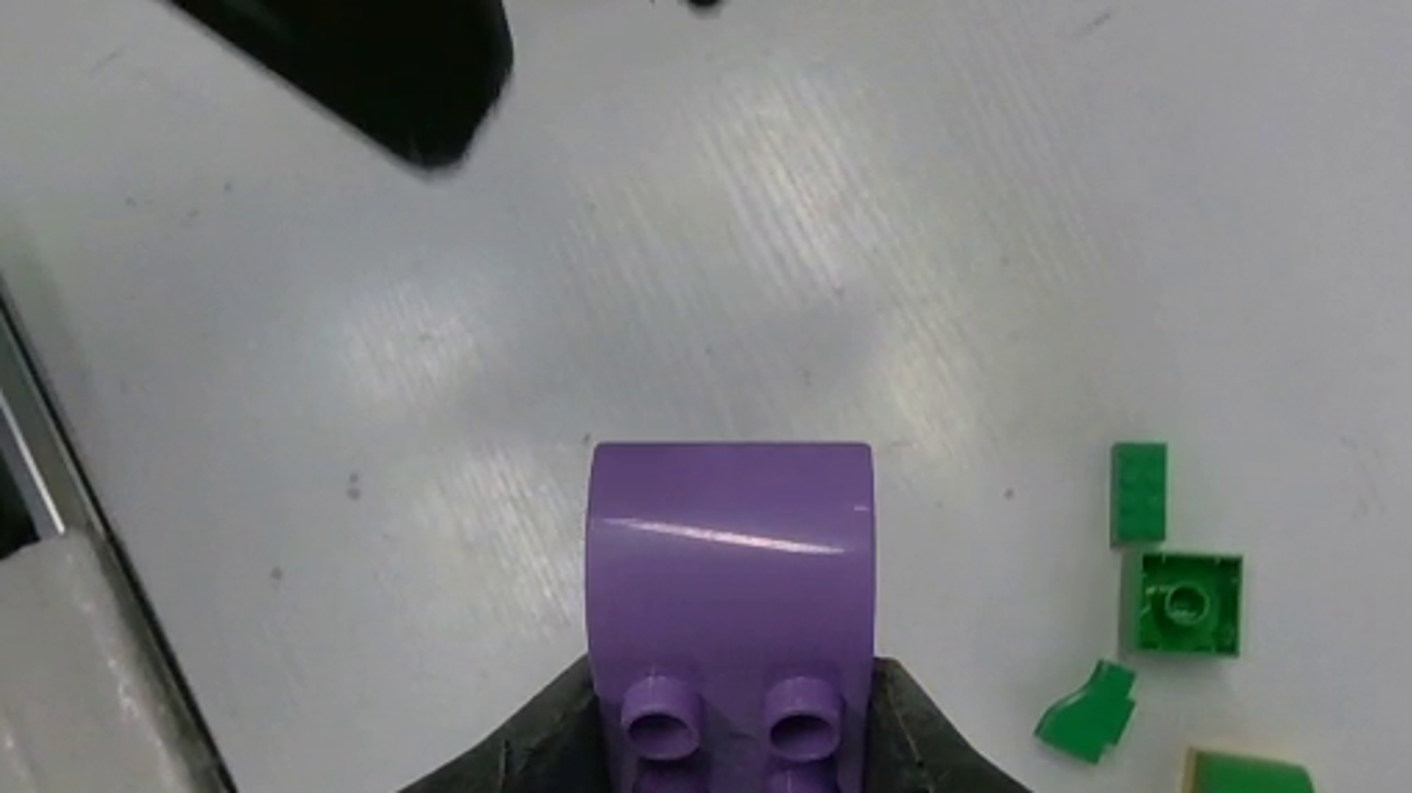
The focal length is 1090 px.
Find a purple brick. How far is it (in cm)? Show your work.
Location: (733, 572)
Edge pixels: (589, 643), (872, 643)
Size in pixels = 872 - 589 = 283 px
Real size ≈ 3.1 cm
Distance from the camera = focal length · real size / size in pixels = 1090 · 3.1 / 283 = 11.9 cm
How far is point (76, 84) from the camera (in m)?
0.394
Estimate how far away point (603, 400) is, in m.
0.372
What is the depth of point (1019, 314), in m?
0.361
